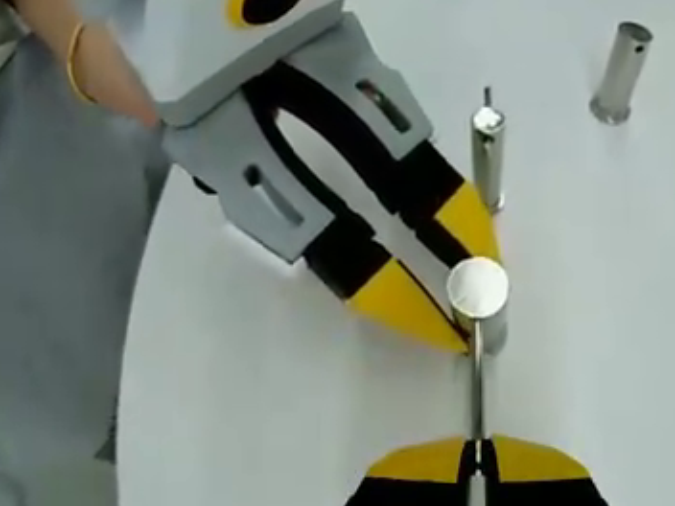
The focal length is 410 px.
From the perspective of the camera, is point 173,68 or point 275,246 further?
point 275,246

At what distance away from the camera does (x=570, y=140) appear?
0.644 ft

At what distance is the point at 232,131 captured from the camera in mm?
131

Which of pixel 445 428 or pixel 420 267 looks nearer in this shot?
pixel 445 428

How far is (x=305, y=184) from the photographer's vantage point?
136mm

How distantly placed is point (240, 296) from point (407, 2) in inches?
10.44

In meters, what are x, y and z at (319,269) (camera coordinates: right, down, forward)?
(-0.006, 0.005, 0.135)

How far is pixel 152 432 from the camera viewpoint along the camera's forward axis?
0.206 meters

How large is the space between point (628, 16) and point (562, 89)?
129 millimetres

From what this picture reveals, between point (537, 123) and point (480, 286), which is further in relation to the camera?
point (537, 123)

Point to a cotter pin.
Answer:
(480, 376)

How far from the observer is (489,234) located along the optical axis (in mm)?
142

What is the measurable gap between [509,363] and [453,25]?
0.807 ft

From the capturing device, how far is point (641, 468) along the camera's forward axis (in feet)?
0.395

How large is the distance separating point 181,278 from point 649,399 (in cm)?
26.0

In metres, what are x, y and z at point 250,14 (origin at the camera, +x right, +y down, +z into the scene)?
(-0.028, -0.062, 0.094)

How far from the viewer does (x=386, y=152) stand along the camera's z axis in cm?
14.1

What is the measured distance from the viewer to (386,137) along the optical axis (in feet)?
0.461
